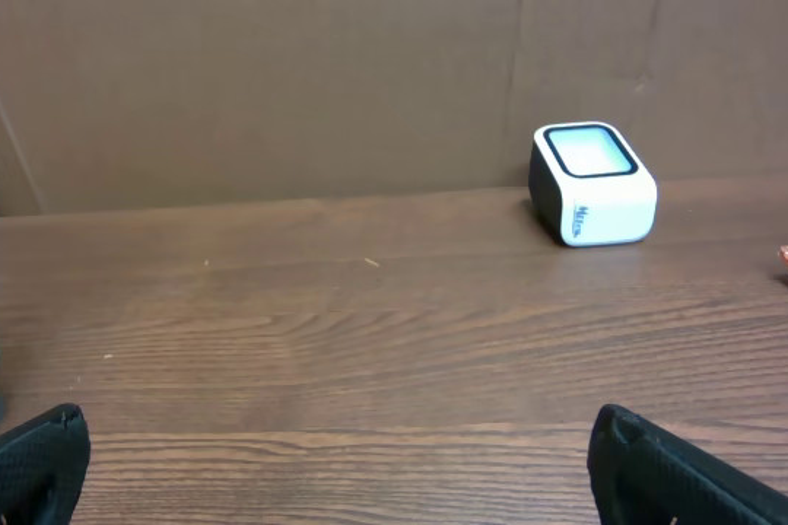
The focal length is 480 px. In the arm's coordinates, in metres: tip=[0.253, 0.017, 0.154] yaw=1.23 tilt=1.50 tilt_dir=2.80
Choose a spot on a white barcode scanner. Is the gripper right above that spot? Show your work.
White barcode scanner: pixel (590, 181)
Spot straight below the gripper: below the image
Offset right in the image ~ 0.240 m
Offset up in the image ~ 0.360 m
Image right, in the arm's axes = (cos(yaw), sin(yaw)) = (cos(1.23), sin(1.23)) = (0.334, 0.942)
Image up, in the arm's axes = (-sin(yaw), cos(yaw)) = (-0.942, 0.334)
Move = offset right * image right + offset up * image up = 0.240 * (0.334, 0.942) + 0.360 * (-0.942, 0.334) = (-0.259, 0.346) m
Target = tip + move = (0.253, 0.017) + (-0.259, 0.346) = (-0.006, 0.363) m
Length of the move = sqrt((-0.259)**2 + 0.346**2) = 0.432 m
Lined up (within 0.02 m)? 0.432 >= 0.02, so no
